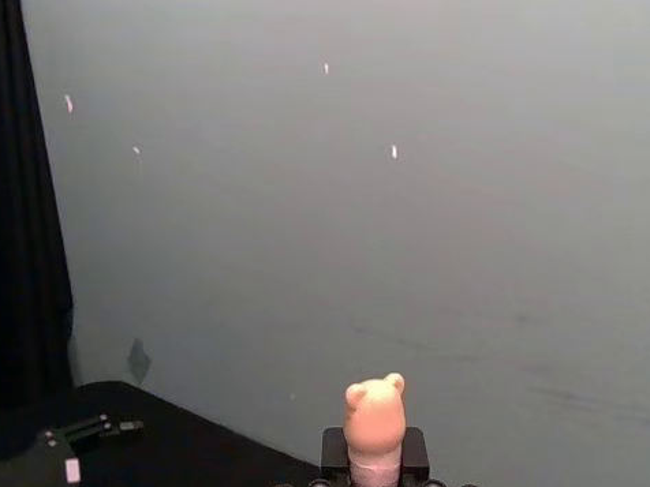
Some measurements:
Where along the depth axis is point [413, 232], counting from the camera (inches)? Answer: 19.9 in
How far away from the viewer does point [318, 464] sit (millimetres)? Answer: 621 mm
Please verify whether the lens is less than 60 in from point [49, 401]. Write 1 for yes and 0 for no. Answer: 1
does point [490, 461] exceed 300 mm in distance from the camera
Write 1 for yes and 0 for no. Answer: 1
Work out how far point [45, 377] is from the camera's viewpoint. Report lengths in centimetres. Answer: 95.9 cm
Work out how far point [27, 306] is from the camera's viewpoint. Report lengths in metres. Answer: 0.934 m
